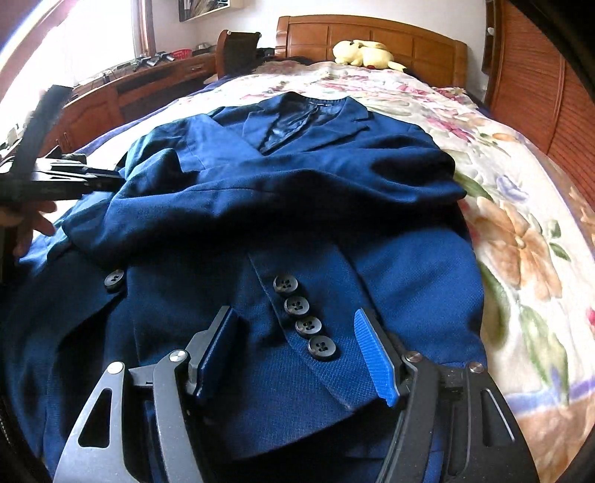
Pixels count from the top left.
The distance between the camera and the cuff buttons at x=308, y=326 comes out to 106 mm.
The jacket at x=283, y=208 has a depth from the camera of 139 mm.
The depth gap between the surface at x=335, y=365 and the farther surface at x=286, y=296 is 23 mm.
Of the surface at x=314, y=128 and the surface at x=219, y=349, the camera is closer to the surface at x=219, y=349.
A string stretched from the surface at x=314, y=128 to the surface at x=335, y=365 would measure 300 mm.
